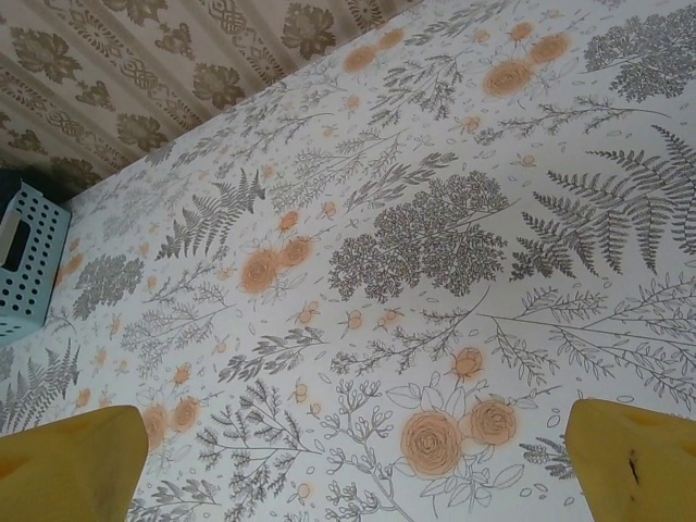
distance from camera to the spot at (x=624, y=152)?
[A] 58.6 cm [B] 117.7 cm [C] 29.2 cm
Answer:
C
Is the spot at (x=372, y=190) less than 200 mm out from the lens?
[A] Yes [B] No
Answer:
B
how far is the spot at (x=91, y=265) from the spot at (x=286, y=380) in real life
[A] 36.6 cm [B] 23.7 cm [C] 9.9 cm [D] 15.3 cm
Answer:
A
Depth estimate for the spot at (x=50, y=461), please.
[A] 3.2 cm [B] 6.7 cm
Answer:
B
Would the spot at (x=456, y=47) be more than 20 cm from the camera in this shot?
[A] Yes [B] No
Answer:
A
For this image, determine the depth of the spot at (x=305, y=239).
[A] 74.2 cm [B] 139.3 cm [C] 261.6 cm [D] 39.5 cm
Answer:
D
